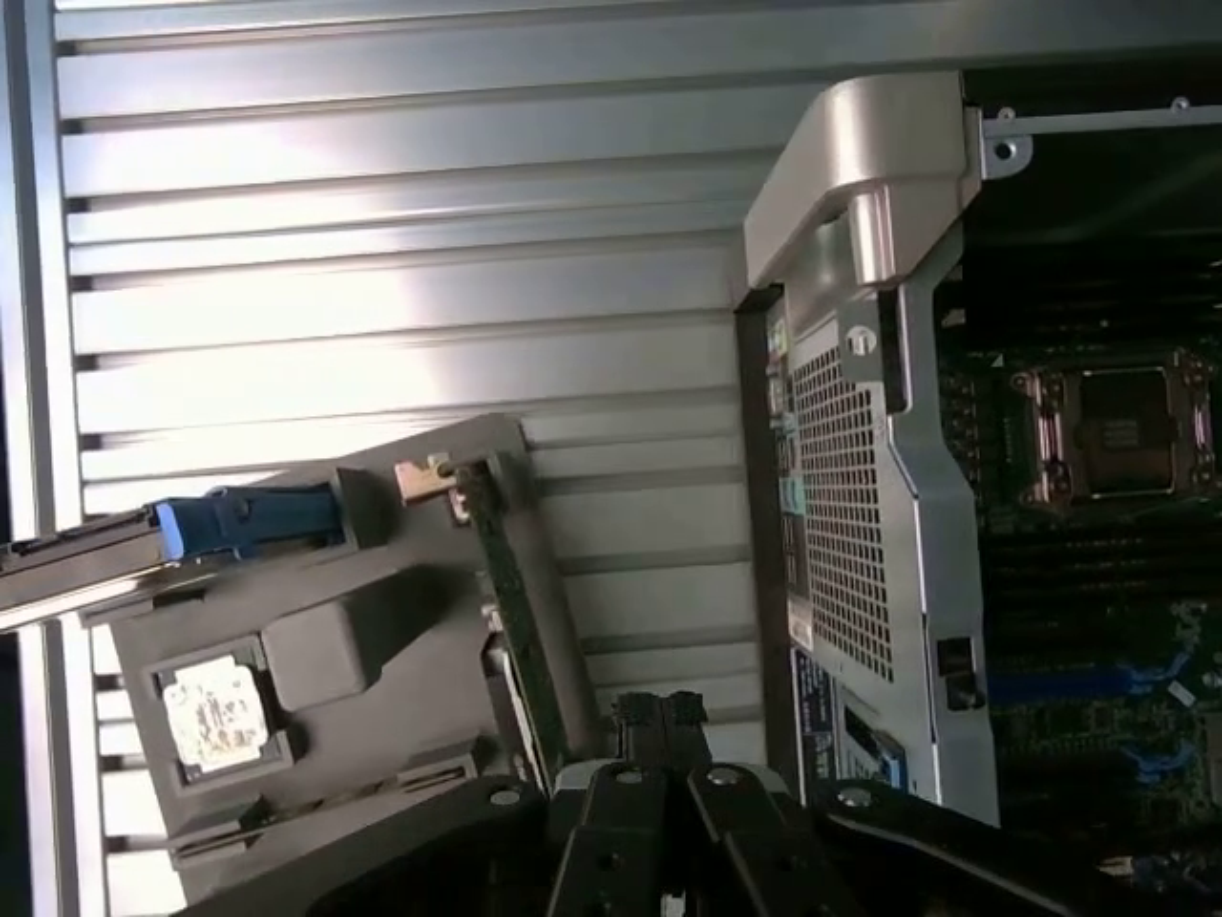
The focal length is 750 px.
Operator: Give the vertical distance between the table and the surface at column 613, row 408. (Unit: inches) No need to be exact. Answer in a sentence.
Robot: The surface at column 613, row 408 is 0 in above the table.
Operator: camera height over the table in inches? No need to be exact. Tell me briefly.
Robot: The lens's height over the table is 15 in.
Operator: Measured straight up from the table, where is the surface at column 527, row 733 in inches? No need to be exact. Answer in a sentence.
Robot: The surface at column 527, row 733 is 3 in above the table.
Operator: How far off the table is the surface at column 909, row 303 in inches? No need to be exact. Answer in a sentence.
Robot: Measured up from the table, the surface at column 909, row 303 is at 6 in.
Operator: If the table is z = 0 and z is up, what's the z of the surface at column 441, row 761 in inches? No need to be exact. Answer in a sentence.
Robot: Relative to the table, the height of the surface at column 441, row 761 is 1 in.
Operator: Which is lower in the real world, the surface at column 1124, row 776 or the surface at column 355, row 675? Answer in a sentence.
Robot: Of the surface at column 1124, row 776 and the surface at column 355, row 675, the surface at column 1124, row 776 is lower.
